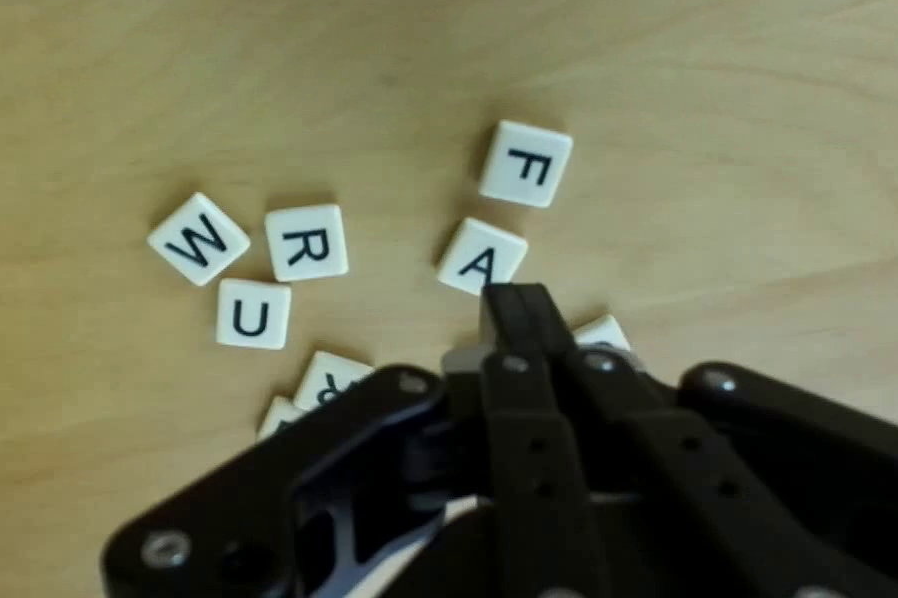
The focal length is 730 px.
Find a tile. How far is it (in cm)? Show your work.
Location: (478, 254)
Endpoints: (448, 246), (514, 274)
Span in the image = sqrt((514 - 448)^2 + (274 - 246)^2) = 72 px
True span ≈ 1.9 cm
Distance = focal length * true span / span in the image = 730 * 1.9 / 72 = 19.3 cm
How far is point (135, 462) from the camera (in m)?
0.218
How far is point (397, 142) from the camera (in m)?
0.177
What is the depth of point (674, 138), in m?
0.181
